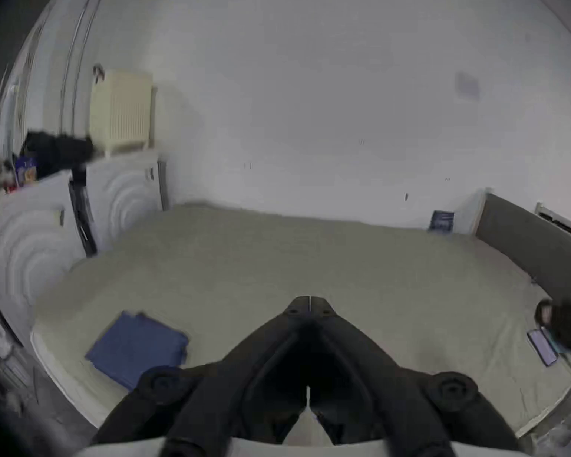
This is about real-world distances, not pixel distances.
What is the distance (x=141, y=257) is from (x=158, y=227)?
0.896 ft

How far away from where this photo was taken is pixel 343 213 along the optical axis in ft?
3.984

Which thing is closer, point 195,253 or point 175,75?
point 195,253

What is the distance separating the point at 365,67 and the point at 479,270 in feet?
4.020

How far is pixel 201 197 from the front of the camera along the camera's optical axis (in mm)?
1335

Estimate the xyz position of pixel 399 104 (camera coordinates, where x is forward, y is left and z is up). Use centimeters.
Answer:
(91.0, -62.0, 69.0)

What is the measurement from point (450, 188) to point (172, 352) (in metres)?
1.537

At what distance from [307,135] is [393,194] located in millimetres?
610

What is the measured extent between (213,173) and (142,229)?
56.2cm

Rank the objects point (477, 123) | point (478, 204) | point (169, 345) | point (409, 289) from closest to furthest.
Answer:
point (169, 345), point (409, 289), point (477, 123), point (478, 204)

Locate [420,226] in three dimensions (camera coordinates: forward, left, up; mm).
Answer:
(1158, -858, 2)

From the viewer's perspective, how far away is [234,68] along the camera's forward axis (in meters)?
0.982

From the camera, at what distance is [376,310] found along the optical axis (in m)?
0.564

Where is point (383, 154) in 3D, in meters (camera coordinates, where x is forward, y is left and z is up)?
(1.043, -0.548, 0.412)

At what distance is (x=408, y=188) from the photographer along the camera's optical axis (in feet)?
3.568

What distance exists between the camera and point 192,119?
3.763 ft

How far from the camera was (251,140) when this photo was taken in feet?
3.745

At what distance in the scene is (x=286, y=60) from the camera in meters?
0.923

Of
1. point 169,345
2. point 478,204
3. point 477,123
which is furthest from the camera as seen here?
point 478,204

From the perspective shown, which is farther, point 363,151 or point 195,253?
point 363,151

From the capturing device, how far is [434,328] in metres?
0.468

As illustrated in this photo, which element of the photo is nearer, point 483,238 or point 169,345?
point 169,345

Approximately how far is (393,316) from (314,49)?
1306 mm
